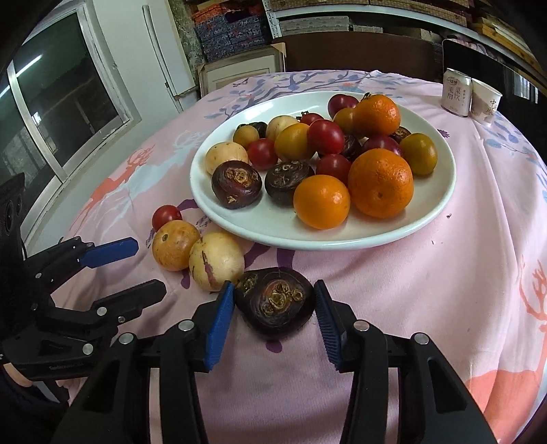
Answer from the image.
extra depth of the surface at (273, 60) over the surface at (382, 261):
77 cm
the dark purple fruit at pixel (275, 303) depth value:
11 cm
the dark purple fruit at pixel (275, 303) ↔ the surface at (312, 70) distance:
64 cm
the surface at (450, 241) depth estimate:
12 cm
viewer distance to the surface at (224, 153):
18 cm
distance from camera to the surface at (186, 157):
27 cm
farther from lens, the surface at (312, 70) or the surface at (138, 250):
The surface at (312, 70)
